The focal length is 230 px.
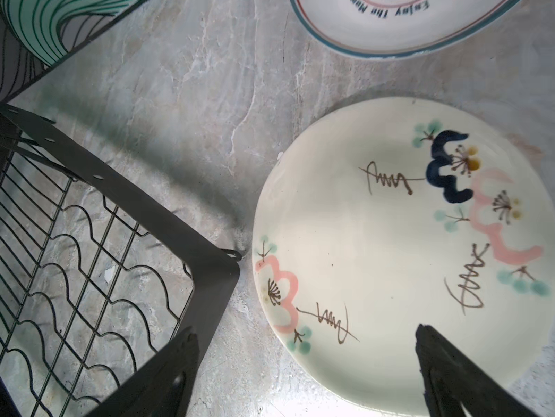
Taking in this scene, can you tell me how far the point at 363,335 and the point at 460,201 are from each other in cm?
11.3

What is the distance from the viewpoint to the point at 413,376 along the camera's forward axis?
0.223 ft

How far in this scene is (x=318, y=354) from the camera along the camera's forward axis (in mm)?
172

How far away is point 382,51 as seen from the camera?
0.169m

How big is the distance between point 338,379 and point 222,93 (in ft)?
0.867

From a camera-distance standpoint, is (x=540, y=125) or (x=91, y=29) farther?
(x=91, y=29)

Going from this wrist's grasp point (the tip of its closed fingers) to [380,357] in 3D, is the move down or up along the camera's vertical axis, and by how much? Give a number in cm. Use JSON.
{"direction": "down", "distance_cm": 5.0}

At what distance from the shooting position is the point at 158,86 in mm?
298

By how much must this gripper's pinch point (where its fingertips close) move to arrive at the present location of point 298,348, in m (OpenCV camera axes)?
(0.006, 0.049, 0.082)

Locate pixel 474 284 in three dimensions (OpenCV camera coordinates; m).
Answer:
(0.129, 0.046, 0.138)

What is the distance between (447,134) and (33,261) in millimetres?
490

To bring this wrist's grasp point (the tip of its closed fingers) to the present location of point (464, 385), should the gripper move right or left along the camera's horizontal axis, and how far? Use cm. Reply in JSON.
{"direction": "right", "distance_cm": 3.7}

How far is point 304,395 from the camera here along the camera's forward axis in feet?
0.624

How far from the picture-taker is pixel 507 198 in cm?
13.0

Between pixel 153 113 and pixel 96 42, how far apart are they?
0.167 meters

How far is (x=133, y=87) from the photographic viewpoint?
31.7cm

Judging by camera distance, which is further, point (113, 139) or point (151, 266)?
point (113, 139)

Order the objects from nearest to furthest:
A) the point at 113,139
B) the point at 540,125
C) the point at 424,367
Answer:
1. the point at 424,367
2. the point at 540,125
3. the point at 113,139

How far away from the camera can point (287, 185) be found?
0.645 feet

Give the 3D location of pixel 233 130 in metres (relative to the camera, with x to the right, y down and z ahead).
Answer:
(-0.042, -0.074, 0.244)

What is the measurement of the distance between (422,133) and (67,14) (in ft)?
1.659

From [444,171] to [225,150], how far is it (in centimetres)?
19.5

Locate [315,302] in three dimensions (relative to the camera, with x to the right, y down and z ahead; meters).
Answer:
(0.032, 0.069, 0.184)

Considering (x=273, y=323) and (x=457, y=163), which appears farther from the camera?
(x=273, y=323)

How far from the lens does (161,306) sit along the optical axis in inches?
10.24

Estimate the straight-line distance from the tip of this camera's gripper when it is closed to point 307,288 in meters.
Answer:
0.096

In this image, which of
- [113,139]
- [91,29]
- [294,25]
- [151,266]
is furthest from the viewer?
[91,29]
